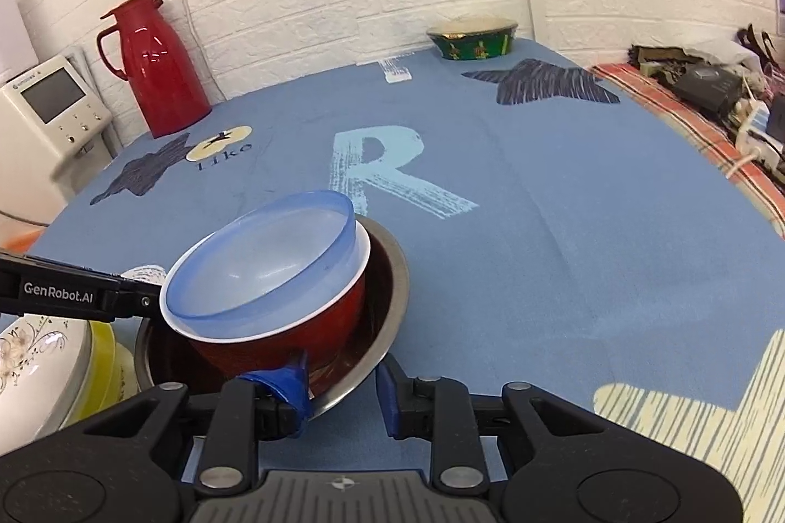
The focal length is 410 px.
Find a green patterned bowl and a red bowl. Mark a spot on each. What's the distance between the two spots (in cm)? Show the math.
Green patterned bowl: at (471, 37), depth ≈ 57.3 cm
Red bowl: at (328, 330), depth ≈ 14.5 cm
Offset across the image ≈ 43.6 cm
Depth offset = 57.3 − 14.5 = 42.8 cm
Distance = √(offset across the image² + depth offset²) = √(43.6² + 42.8²) = 61.1 cm
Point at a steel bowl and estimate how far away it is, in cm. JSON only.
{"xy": [166, 355], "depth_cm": 17.5}
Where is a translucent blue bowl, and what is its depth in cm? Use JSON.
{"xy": [267, 270], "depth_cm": 20.2}
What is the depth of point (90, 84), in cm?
77.6
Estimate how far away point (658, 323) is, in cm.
17.4
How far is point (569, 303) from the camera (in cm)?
20.5
